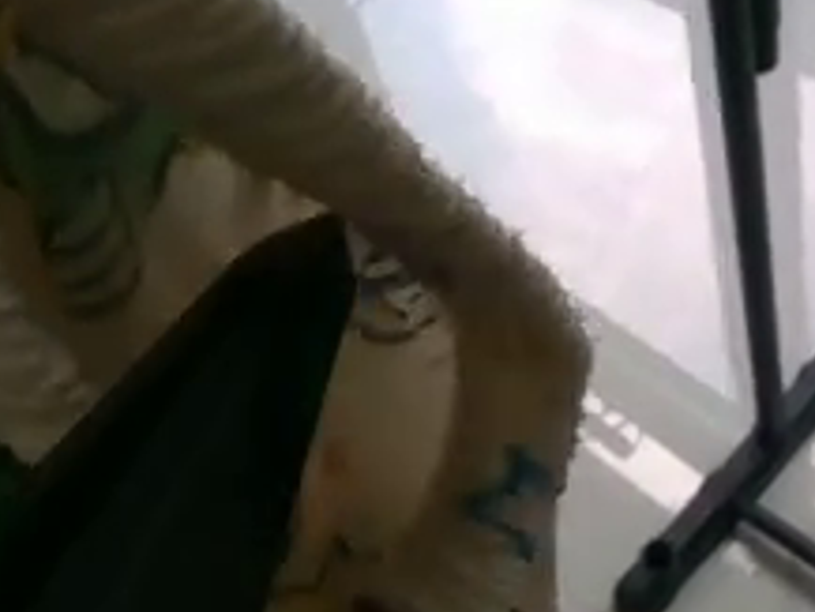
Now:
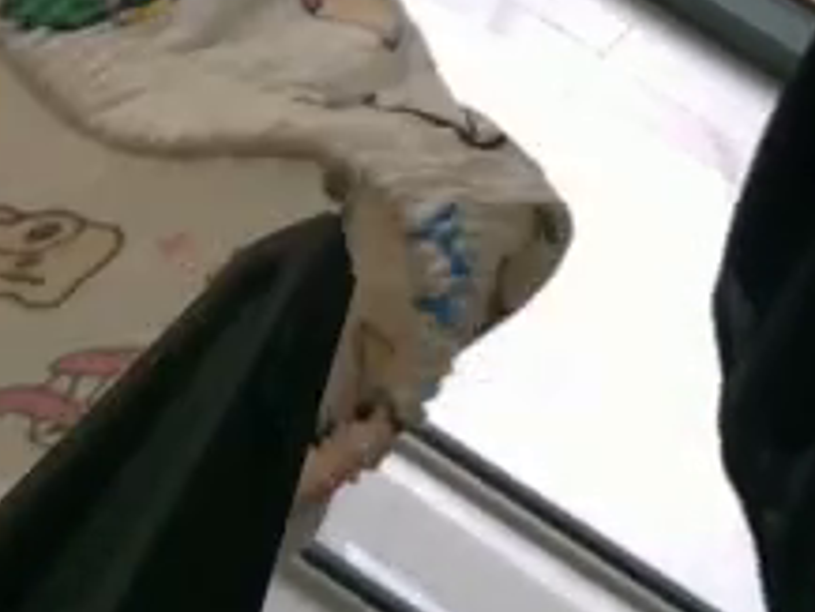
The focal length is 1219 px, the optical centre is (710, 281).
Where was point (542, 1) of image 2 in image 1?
out of view
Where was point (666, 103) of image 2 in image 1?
out of view
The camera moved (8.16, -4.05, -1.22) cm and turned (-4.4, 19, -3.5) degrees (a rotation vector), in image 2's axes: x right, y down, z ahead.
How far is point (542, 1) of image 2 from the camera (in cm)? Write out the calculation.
Same point in image 1: out of view, so can't triangulate
Estimated depth ≈ 101.1 cm
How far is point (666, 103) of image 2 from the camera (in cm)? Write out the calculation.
Same point in image 1: out of view, so can't triangulate
Estimated depth ≈ 98.0 cm
